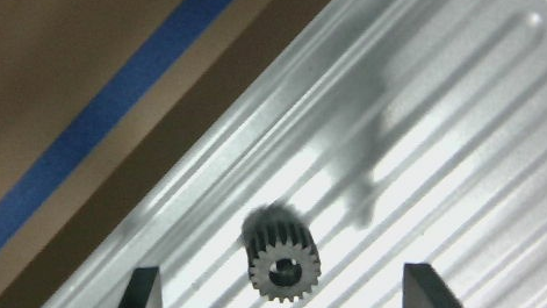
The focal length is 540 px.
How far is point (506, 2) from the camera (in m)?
0.15
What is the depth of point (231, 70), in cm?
15.4
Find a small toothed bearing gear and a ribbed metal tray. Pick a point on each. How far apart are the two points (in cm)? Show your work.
Small toothed bearing gear: at (280, 245), depth ≈ 15.4 cm
Ribbed metal tray: at (430, 123), depth ≈ 16.0 cm
Offset across the image ≈ 5.7 cm
Depth offset = 16.0 − 15.4 = 0.6 cm
Distance = √(offset across the image² + depth offset²) = √(5.7² + 0.6²) = 5.7 cm
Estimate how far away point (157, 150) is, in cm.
15.9
